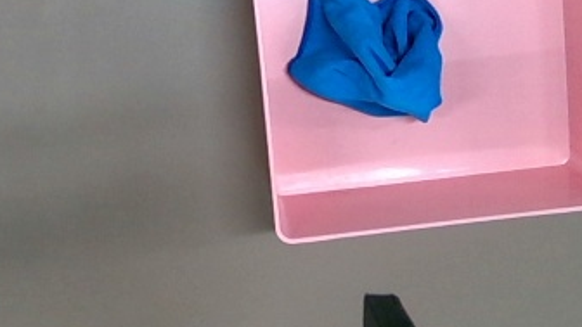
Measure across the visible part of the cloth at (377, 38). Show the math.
True size ≈ 12.5 cm
Endpoints: (306, 23), (440, 52)
Size in pixels = √((440 - 306)² + (52 - 23)²) = 137 px
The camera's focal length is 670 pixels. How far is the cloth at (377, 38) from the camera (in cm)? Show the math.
Depth = focal length · true size / size in pixels = 670 · 12.5 / 137 = 61.1 cm
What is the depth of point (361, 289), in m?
0.676
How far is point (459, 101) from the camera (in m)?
0.658
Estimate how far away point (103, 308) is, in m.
0.671
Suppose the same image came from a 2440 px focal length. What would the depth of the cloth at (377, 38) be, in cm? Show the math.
Depth = focal length · true size / size in pixels = 2440 · 12.5 / 137 = 222.6 cm
